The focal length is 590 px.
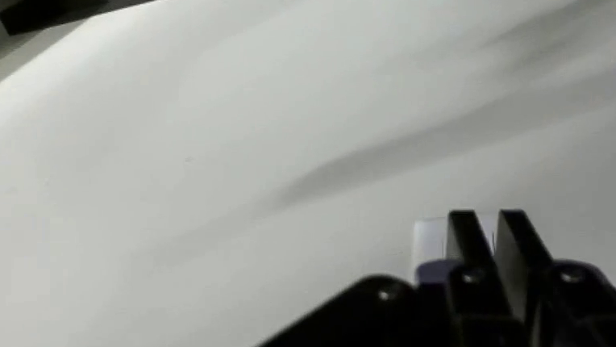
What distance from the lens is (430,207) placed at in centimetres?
42.2

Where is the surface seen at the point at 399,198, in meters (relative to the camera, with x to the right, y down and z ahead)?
(0.070, 0.019, 0.443)

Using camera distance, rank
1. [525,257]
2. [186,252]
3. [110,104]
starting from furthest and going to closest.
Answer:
[110,104]
[186,252]
[525,257]

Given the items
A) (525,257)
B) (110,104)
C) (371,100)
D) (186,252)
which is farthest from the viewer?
(110,104)

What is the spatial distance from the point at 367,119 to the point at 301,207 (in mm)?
134

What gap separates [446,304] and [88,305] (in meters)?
0.40

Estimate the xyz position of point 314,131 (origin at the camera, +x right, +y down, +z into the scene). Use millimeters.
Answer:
(7, -41, 578)

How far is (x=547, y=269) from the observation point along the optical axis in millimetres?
126

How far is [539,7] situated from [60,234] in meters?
0.57

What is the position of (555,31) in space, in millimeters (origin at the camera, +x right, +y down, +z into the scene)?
(262, -150, 605)

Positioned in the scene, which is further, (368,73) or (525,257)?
(368,73)

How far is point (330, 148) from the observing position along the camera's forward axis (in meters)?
0.54

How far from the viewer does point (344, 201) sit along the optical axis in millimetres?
464

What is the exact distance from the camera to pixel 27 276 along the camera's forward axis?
0.52m

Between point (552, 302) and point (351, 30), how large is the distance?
715mm

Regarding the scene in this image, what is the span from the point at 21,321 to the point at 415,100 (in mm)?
378

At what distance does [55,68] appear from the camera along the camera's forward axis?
1090 millimetres

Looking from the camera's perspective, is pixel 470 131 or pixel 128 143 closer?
pixel 470 131

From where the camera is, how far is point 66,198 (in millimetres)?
622

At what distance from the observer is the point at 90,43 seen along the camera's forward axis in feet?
3.87

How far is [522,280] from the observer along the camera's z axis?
138 millimetres

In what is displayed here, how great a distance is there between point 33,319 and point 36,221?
16.1 centimetres
